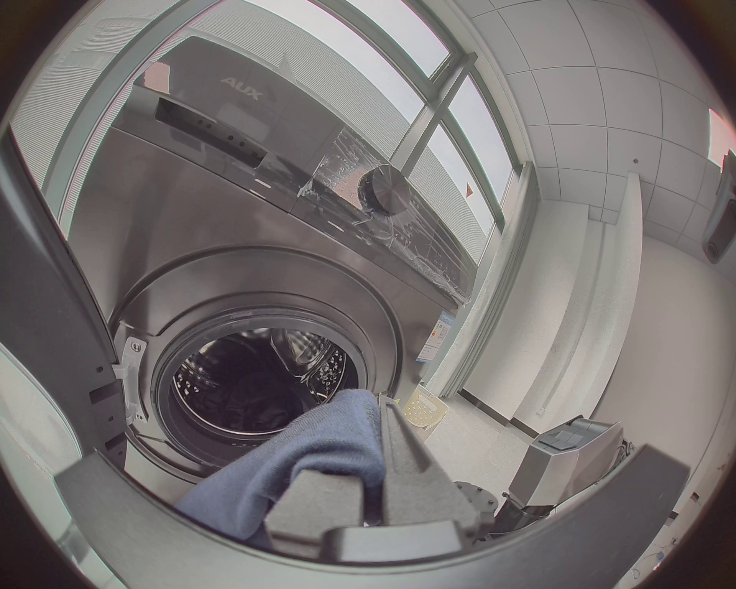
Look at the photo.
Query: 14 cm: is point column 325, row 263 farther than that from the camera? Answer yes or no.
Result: Yes.
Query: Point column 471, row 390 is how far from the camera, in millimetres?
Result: 2087 mm.
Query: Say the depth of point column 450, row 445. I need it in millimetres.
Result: 1067 mm.
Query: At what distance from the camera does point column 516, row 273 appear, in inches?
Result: 80.6 in.
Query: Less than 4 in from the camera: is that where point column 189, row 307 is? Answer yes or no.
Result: No.
